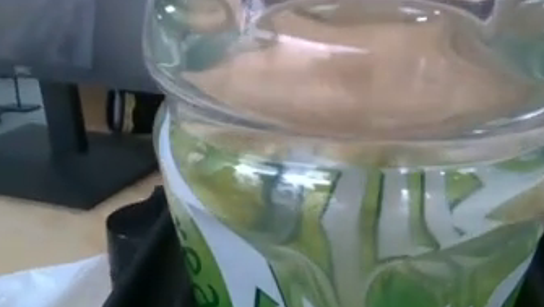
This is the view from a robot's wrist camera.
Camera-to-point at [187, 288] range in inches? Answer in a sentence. The point at [187, 288] appears at a camera distance of 4 inches.
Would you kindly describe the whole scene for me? A clear, shiny container with a green and white label fills much of the view, seen close up. Behind it to the left, a dark monitor on a black stand sits on a light wooden-coloured desk. Some black items and a piece of whitish material are near the lower left.
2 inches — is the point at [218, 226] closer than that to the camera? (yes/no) no
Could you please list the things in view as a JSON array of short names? ["clear container with green and white label", "monitor on black stand", "light wooden-coloured desk", "black items", "whitish material"]
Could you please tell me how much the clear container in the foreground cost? Sorry, the photo can't show its price.
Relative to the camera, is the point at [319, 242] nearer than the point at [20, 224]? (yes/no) yes
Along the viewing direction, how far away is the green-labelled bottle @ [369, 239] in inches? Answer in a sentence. The green-labelled bottle @ [369, 239] lies at roughly 3 inches from the camera.
